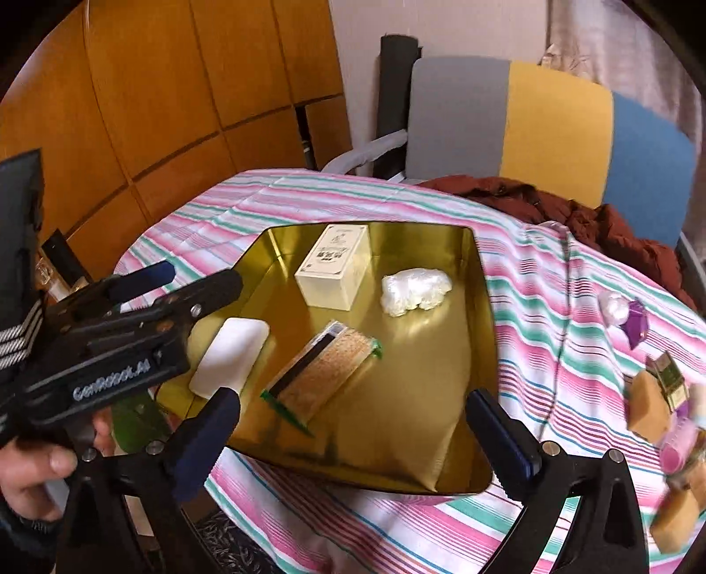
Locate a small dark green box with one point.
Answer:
[669, 375]

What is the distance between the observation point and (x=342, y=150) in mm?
1305

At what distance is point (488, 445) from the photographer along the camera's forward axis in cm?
8.3

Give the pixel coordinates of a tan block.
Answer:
[647, 404]

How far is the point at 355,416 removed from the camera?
0.217 meters

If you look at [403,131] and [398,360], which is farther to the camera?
[403,131]

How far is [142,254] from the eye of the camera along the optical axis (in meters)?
0.513

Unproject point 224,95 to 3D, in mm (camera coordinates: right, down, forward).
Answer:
(-462, -774, 675)

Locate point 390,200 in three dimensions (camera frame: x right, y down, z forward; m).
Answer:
(0.069, -0.193, 0.454)

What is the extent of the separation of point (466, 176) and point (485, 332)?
0.614 meters

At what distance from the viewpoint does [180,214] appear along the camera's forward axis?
633mm

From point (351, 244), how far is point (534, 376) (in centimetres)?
23.1

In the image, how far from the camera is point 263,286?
344mm

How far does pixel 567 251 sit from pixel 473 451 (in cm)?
33.0

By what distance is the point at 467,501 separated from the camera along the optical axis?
0.149 m

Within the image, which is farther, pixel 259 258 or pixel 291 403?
pixel 259 258

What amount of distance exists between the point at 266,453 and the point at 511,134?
101.1cm

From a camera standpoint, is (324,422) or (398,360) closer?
(324,422)

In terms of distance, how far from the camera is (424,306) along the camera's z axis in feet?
0.878
